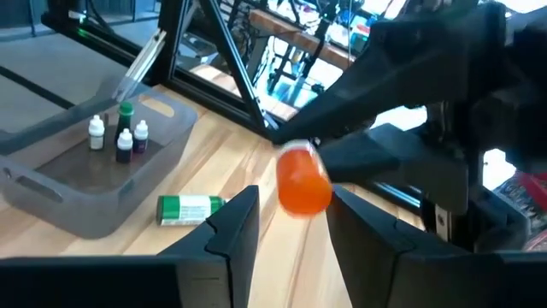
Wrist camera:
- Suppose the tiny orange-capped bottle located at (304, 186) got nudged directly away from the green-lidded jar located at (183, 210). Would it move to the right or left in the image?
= right
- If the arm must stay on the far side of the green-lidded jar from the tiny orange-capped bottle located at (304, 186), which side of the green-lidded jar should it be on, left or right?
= left
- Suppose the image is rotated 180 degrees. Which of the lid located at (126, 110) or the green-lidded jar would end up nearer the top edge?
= the green-lidded jar
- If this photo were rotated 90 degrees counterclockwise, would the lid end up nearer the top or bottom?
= bottom
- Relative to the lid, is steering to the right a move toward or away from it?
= away from
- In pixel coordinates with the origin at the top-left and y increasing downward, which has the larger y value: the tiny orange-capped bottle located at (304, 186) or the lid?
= the tiny orange-capped bottle
